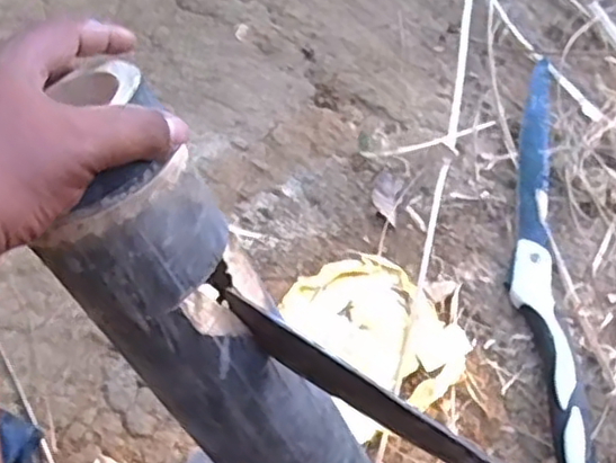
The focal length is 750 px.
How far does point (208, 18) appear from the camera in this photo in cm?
103.3

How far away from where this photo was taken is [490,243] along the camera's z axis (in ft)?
2.76

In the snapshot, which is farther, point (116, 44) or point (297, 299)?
point (297, 299)

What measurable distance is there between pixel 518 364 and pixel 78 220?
54.2 centimetres

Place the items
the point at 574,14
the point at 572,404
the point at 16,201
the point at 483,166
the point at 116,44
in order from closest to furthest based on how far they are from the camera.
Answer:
the point at 16,201, the point at 116,44, the point at 572,404, the point at 483,166, the point at 574,14

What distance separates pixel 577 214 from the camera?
0.85 m

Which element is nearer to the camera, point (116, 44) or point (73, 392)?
point (116, 44)

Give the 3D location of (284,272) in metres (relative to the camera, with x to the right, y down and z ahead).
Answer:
(-0.025, 0.045, 0.825)

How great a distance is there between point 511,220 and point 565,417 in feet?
0.79

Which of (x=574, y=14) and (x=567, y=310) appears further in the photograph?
(x=574, y=14)

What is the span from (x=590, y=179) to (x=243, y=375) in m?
0.59

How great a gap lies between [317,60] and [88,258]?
2.270 feet

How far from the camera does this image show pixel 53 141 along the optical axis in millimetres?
294

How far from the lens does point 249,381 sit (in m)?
0.42

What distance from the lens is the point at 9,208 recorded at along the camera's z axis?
287 mm

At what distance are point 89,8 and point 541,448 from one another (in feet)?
2.67

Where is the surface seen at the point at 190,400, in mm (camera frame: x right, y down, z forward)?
(-66, 95, 426)

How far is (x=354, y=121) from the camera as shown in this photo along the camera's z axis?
936mm

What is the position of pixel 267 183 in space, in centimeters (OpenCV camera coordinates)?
(-4.7, -5.7, 88.8)

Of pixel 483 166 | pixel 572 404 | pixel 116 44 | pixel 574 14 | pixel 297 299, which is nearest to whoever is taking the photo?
pixel 116 44

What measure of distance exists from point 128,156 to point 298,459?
9.71 inches

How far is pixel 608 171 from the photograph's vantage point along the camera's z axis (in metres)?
0.86

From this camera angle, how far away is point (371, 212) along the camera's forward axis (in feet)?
2.85
